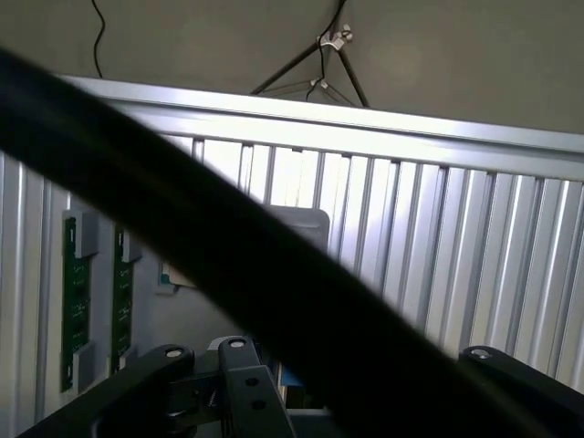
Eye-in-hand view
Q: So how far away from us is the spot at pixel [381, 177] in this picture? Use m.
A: About 0.29 meters
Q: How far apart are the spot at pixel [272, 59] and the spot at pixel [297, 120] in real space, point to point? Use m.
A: About 0.91 meters
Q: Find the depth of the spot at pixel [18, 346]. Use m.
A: About 0.30 meters
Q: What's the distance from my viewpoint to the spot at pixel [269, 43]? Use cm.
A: About 109 centimeters
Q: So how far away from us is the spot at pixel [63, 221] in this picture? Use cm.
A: About 26 centimeters
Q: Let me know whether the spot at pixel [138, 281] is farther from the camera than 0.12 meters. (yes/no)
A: Yes
